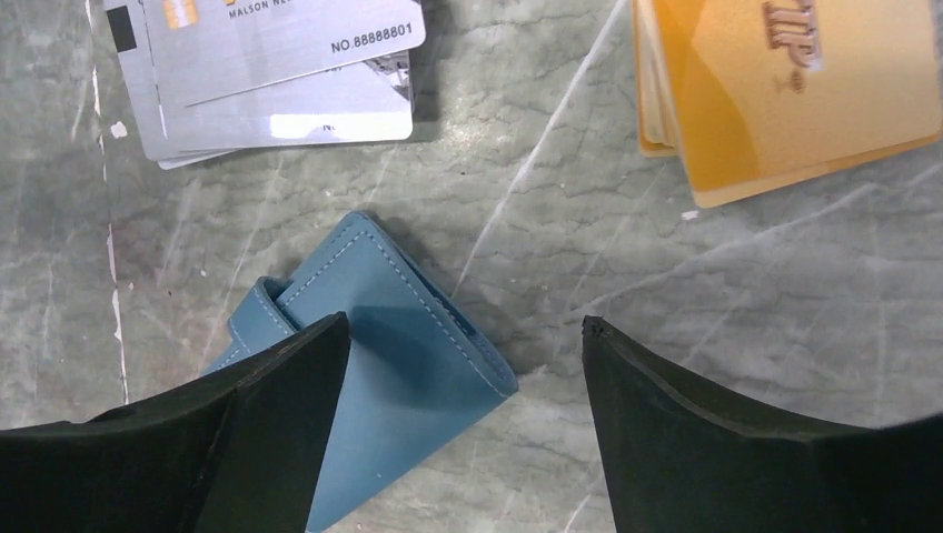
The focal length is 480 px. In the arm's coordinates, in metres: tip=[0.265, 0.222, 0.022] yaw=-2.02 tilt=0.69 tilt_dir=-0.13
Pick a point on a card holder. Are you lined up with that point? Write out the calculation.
Card holder: at (430, 378)
Where the gripper would land if it went straight down: (461, 324)
Error right in the picture ≈ -0.009 m
Error up in the picture ≈ -0.016 m
Picture right, in the arm's axes = (cos(yaw), sin(yaw)) = (cos(-2.02), sin(-2.02)) = (-0.434, -0.901)
Picture up, in the arm's axes = (-sin(yaw), cos(yaw)) = (0.901, -0.434)
Move = error right × picture right + error up × picture up = -0.009 × (-0.434, -0.901) + (-0.016) × (0.901, -0.434) = (-0.011, 0.015) m
Goal = tip + move = (0.265, 0.222) + (-0.011, 0.015) = (0.254, 0.237) m
Length of the move = √((-0.011)² + 0.015²) = 0.019 m
Lined up (within 0.02 m)? 0.019 < 0.02, so yes
